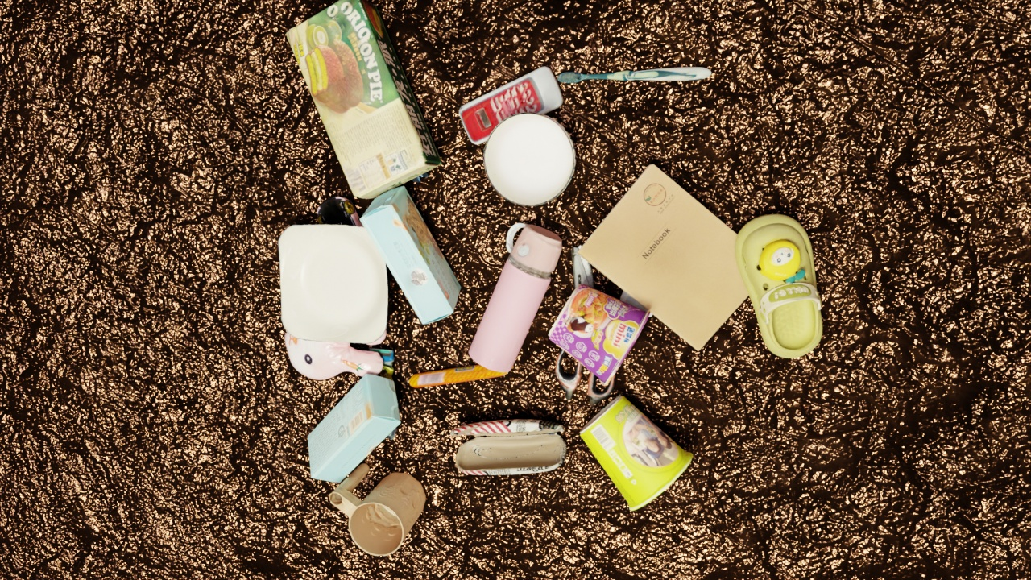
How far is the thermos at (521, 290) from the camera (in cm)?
100.3
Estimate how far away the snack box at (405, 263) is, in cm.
98.9
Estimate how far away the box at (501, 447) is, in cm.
104.7
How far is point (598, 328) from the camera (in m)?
0.899
